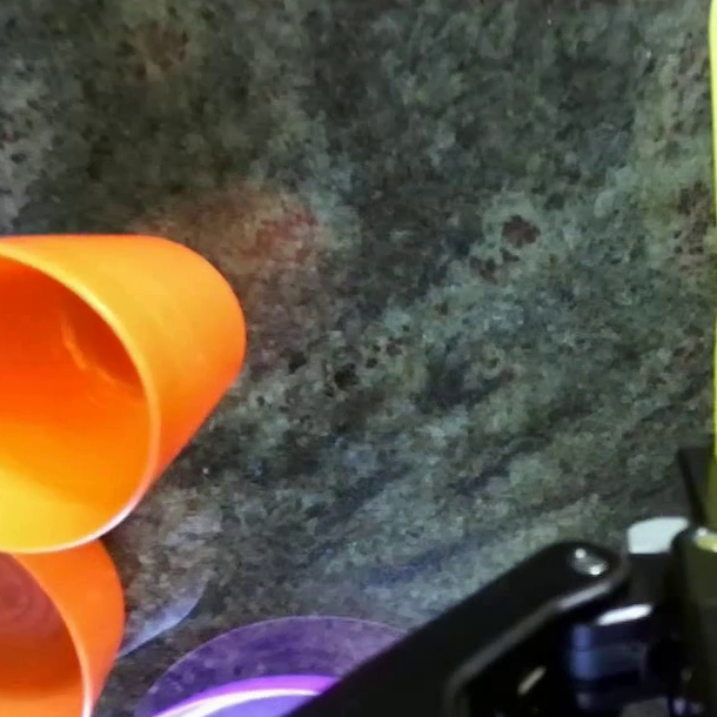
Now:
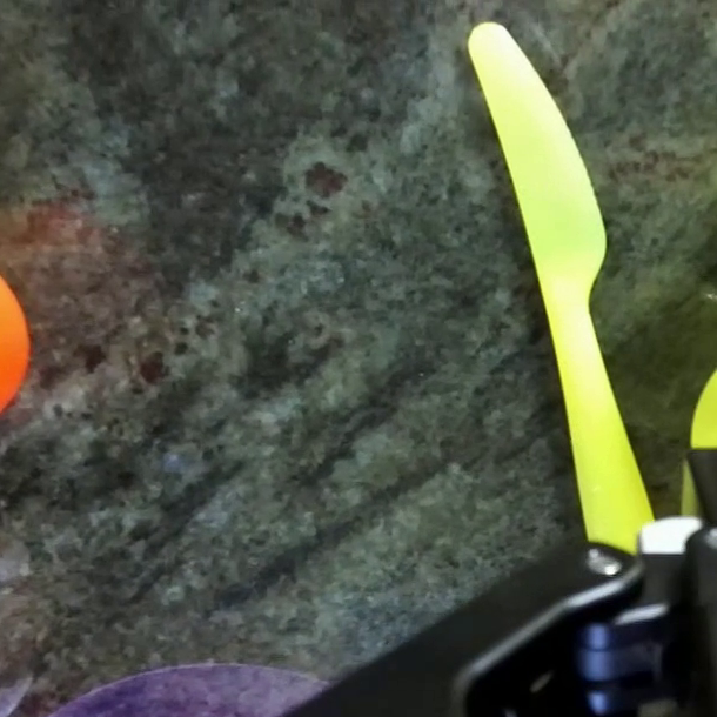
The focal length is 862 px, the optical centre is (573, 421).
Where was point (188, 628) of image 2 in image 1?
[344, 595]
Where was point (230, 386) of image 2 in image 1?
[409, 400]
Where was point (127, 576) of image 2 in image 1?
[300, 545]
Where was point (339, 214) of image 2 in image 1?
[527, 263]
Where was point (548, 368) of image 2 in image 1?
[694, 424]
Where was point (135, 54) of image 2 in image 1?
[368, 100]
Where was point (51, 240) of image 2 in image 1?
[273, 256]
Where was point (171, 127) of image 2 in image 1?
[390, 169]
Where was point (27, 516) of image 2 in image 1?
[224, 484]
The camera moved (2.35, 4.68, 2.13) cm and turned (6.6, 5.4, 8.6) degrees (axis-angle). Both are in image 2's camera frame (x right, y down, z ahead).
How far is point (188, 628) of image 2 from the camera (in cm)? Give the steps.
Same point in image 1: (344, 595)
Lens distortion: small
Without the rotation = (344, 595) rotated by (-6.6, -5.4, -8.6) degrees = (284, 749)
Disparity in y = 749 − 628 = 121 px
Pixels from centre = 749 − 421 = 328 px
Depth = (focal length × move down − pixels from centre × move ahead) / disparity = (862 × 4.68 − 328 × 2.13) / 121 = (4034.16 − 698.64) / 121 = 3335.52 / 121 = 27.6 cm
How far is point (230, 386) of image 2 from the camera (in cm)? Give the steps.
Same point in image 1: (409, 400)
Lens distortion: small
Without the rotation = (409, 400) rotated by (-6.6, -5.4, -8.6) degrees = (328, 532)
Disparity in y = 532 − 386 = 146 px
Pixels from centre = 532 − 421 = 111 px
Depth = (focal length × move down − pixels from centre × move ahead) / disparity = (862 × 4.68 − 111 × 2.13) / 146 = (4034.16 − 236.43) / 146 = 3797.73 / 146 = 26.0 cm
